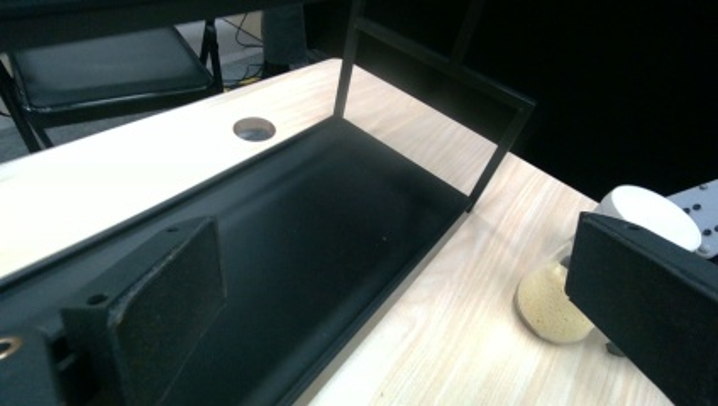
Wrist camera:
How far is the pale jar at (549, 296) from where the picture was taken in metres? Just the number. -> 0.262
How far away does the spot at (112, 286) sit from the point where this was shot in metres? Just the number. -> 0.061
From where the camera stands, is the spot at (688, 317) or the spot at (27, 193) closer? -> spot at (688, 317)
